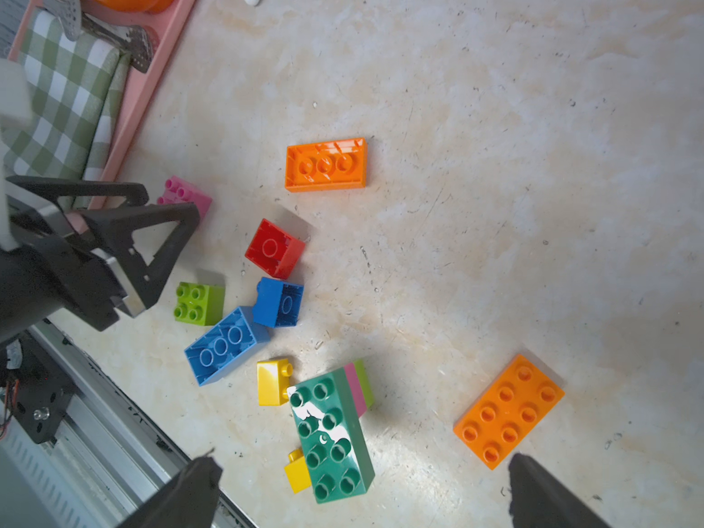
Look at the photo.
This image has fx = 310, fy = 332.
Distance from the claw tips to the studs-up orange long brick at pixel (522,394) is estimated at 0.132 m.
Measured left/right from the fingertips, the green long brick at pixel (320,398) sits 0.025 m left.
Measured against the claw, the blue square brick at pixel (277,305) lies left.
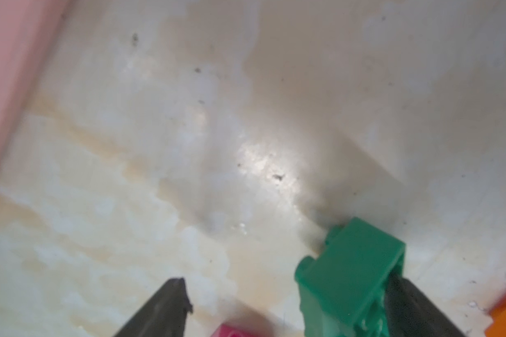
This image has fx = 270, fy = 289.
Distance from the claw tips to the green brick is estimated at 0.022 m.
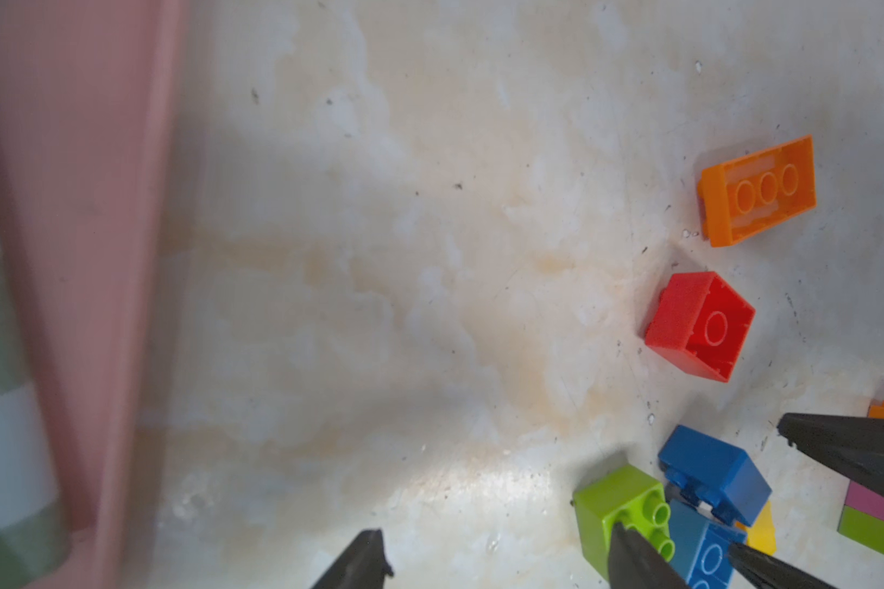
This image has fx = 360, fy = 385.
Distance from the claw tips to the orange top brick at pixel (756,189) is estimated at 0.171 m.
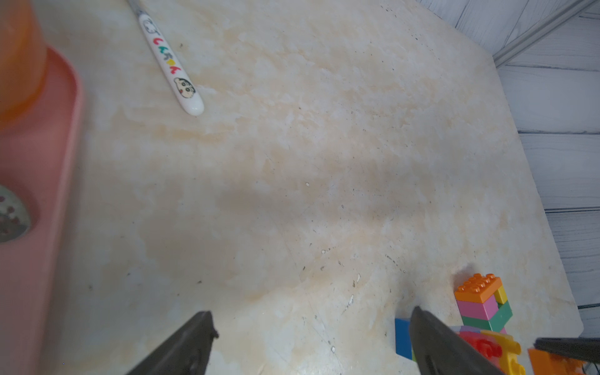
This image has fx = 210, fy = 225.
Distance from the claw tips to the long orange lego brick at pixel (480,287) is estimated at 0.287 m.
